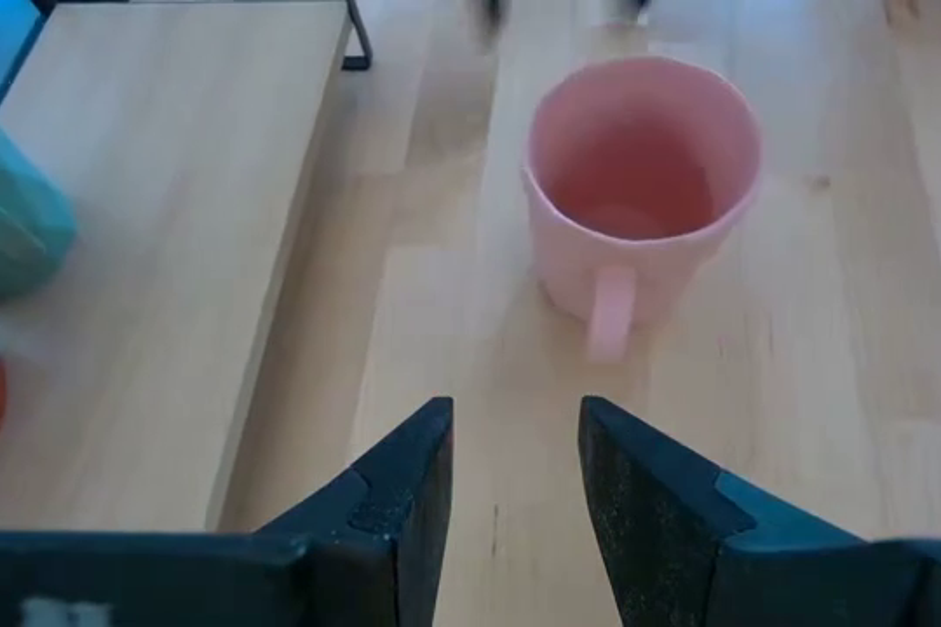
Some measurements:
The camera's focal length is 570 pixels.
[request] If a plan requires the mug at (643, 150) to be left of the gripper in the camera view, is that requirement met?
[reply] no
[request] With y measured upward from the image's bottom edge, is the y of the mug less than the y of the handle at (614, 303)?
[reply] no
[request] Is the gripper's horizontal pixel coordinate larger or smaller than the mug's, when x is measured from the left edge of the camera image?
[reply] smaller
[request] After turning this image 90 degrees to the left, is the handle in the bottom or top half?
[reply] top
